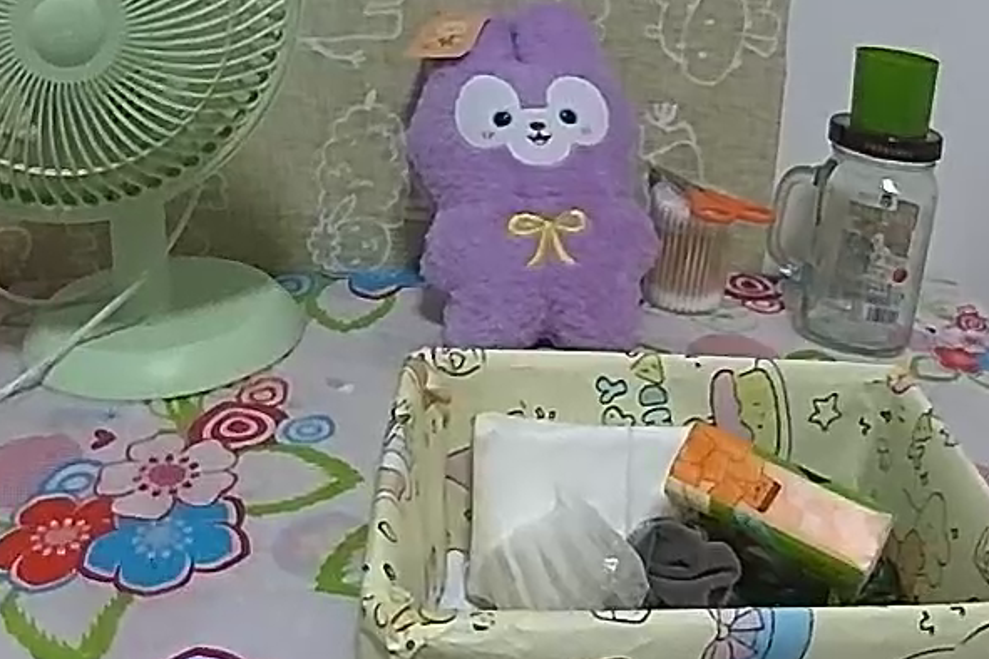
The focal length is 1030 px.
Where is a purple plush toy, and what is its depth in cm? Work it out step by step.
Position in the image: (538, 181)
Endpoints: (415, 193), (641, 168)
Apparent size = √((641 - 415)² + (193 - 168)²) = 227 px
True size ≈ 13.8 cm
Depth = focal length × true size / apparent size = 1030 × 13.8 / 227 = 62.6 cm
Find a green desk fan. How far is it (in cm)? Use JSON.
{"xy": [82, 64], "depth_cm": 42.1}
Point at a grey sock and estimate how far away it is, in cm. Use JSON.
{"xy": [693, 566], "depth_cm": 31.2}
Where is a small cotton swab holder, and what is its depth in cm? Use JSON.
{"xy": [693, 248], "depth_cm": 64.7}
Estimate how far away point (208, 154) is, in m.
0.494
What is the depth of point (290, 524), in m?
0.457
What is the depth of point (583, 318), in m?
0.599
